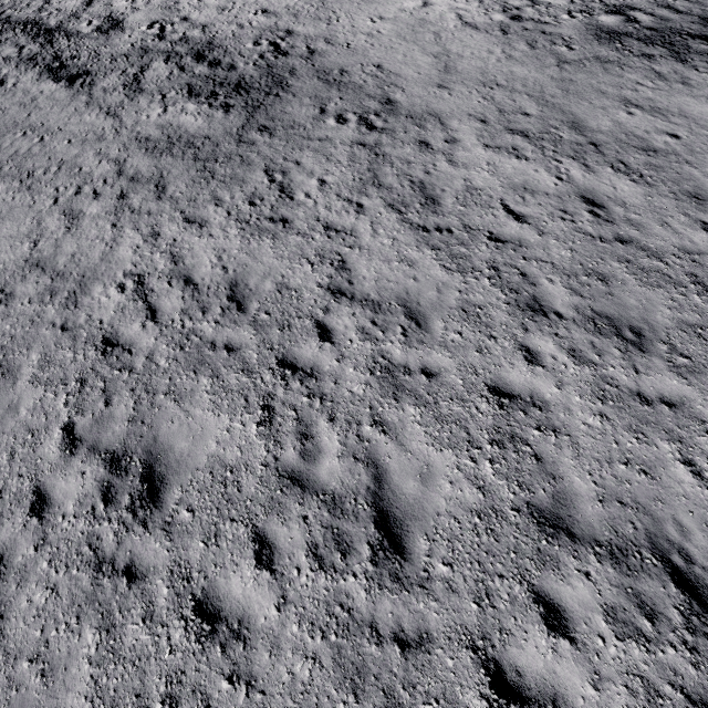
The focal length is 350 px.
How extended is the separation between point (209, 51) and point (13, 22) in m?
15.7

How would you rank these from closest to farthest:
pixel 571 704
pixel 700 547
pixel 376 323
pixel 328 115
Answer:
pixel 571 704 → pixel 700 547 → pixel 376 323 → pixel 328 115

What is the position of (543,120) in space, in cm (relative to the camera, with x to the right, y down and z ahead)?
(601, -741, 1122)

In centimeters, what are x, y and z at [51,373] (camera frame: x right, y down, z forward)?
(-642, 41, 751)

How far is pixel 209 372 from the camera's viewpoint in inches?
284

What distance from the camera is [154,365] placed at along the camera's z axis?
24.3 ft

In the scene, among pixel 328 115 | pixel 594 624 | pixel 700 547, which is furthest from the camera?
pixel 328 115

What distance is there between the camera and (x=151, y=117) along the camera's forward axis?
44.1 feet

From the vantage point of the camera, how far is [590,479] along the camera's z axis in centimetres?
559

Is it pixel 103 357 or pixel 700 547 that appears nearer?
pixel 700 547

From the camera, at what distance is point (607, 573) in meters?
4.94

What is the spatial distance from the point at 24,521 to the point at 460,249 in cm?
1000

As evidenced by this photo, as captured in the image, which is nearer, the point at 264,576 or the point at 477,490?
the point at 264,576

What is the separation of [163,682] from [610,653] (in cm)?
582

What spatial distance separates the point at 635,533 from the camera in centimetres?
516

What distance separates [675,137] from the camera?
10.2 meters

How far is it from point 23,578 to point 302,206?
9494mm

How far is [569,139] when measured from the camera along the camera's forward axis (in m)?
10.5

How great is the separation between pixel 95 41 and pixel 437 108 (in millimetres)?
19420

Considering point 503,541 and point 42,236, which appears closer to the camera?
point 503,541

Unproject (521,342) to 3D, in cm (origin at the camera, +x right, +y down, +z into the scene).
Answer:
(332, -23, 701)

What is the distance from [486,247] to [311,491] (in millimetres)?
6713

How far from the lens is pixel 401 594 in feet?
16.4
